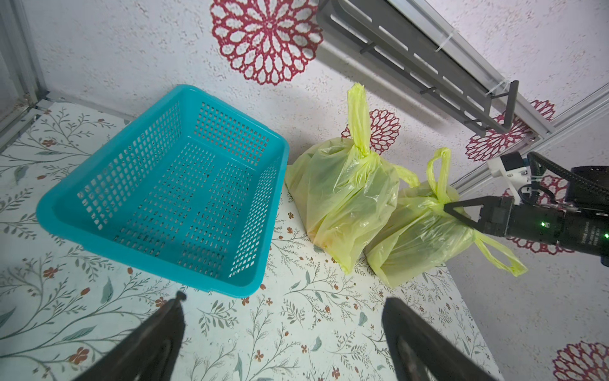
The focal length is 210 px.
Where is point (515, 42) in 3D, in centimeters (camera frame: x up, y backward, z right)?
(28.5, -44.2, 47.1)

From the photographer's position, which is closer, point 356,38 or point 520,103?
point 356,38

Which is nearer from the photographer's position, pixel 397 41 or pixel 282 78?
pixel 397 41

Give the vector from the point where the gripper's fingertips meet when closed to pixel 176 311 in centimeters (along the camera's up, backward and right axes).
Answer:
(0.3, 0.8, -4.6)

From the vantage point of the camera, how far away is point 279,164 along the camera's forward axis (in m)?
0.46

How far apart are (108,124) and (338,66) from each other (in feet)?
1.58

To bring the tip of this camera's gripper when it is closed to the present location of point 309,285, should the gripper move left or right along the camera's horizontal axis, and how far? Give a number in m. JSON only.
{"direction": "right", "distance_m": 0.039}

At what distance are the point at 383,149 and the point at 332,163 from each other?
332 millimetres

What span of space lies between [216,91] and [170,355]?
0.47 metres

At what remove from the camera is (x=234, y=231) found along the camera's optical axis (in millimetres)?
423

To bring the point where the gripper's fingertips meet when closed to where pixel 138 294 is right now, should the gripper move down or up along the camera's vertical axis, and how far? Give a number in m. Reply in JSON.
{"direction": "down", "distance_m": 0.090}

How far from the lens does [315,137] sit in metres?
0.57

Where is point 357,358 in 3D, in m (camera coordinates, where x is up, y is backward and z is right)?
(-0.292, -0.390, 0.124)

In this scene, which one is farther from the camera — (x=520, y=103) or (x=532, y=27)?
(x=520, y=103)

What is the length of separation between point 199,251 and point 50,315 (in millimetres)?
179

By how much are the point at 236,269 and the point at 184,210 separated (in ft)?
0.50

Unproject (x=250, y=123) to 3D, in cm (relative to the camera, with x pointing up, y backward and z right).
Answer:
(13.6, -48.0, -8.9)

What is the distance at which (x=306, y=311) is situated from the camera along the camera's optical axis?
39.6 cm

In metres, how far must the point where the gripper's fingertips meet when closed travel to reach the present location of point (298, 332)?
0.33

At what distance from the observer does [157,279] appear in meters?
0.32

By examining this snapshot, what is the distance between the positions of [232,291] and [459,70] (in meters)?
0.58

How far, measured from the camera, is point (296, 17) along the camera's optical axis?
376mm

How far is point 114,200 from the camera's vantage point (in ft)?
1.06

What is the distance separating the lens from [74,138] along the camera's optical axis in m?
0.39

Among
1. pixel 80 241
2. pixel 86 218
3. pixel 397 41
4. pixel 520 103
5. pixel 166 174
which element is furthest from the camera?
pixel 520 103

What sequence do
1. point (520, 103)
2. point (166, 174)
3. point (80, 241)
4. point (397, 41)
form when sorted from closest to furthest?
point (80, 241) → point (397, 41) → point (166, 174) → point (520, 103)

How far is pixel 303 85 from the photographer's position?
467 mm
